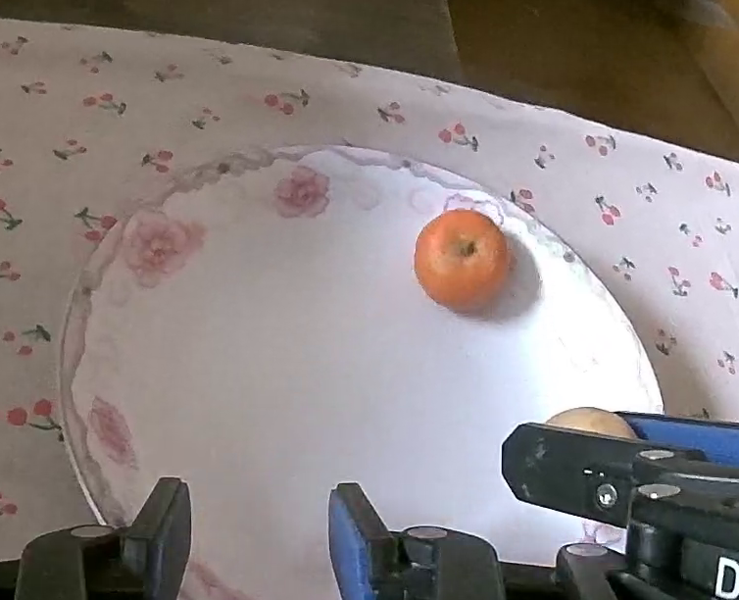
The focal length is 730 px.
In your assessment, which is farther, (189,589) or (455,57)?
(455,57)

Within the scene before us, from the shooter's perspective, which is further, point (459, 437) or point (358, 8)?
point (358, 8)

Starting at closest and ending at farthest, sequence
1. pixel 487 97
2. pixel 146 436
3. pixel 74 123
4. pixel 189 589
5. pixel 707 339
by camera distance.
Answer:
pixel 189 589
pixel 146 436
pixel 74 123
pixel 707 339
pixel 487 97

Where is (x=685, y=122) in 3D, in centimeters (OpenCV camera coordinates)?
(49.1, -27.2, 103.1)

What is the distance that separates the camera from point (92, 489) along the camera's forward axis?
6.25 inches

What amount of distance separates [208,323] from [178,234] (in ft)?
0.100

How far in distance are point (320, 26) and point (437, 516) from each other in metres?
0.289

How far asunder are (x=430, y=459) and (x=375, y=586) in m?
0.122

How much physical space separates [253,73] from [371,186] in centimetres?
10.1

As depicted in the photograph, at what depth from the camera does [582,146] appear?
0.360 metres

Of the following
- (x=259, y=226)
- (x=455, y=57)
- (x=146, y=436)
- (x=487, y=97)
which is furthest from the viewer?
(x=455, y=57)

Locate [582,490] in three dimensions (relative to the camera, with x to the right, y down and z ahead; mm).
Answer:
(49, 42, 156)

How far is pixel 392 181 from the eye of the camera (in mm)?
268

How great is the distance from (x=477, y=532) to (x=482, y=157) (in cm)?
18.6

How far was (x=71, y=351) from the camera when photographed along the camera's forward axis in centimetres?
18.1

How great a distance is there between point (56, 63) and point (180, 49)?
0.195 feet

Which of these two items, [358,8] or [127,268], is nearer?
[127,268]

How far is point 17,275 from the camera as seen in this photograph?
9.03 inches

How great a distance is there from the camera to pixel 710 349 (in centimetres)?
30.3

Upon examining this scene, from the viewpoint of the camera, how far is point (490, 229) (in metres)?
0.253

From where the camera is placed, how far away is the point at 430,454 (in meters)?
0.227

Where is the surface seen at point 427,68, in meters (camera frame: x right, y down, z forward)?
(0.035, -0.129, 0.397)

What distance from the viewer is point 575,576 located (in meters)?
0.091
